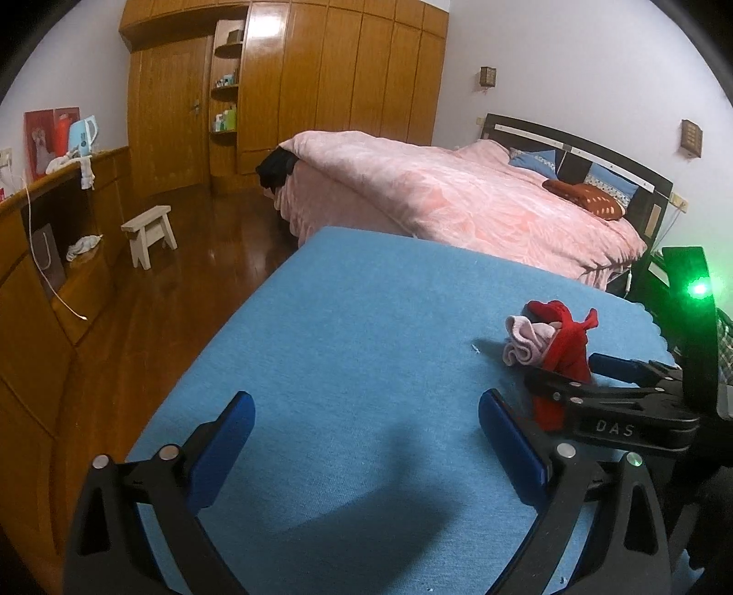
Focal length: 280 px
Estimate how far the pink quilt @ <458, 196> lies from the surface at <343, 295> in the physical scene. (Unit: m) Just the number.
0.382
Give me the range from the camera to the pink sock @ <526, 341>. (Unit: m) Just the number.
0.183
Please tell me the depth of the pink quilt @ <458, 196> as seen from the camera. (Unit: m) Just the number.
0.502
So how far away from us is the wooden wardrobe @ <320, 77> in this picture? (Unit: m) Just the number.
1.999
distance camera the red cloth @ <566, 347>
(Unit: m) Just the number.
0.175
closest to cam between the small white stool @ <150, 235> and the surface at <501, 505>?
surface at <501, 505>
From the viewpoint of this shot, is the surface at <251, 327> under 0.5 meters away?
Yep
